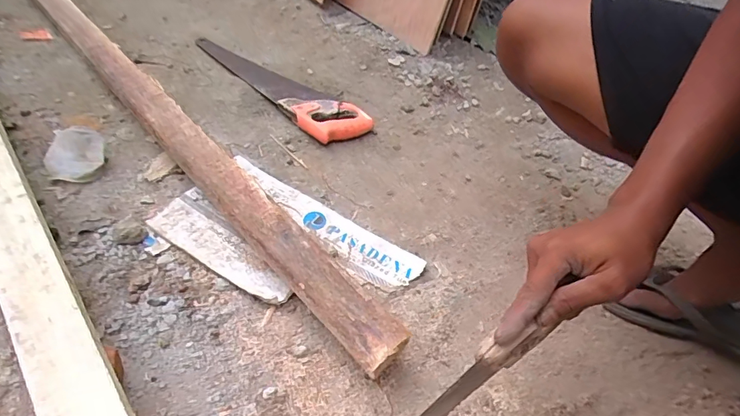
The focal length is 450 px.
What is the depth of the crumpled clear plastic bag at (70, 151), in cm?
70.4
